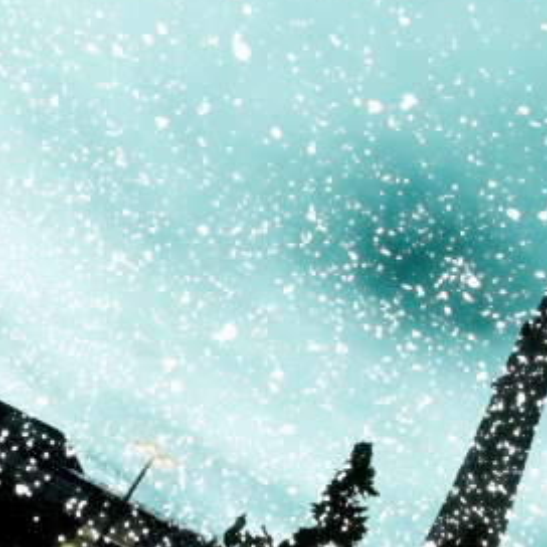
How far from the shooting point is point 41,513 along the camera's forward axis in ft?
81.9

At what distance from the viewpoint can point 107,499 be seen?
35895 mm

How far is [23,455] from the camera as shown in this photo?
37.9 meters

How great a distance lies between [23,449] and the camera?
37958 mm

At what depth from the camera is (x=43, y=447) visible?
41.5m
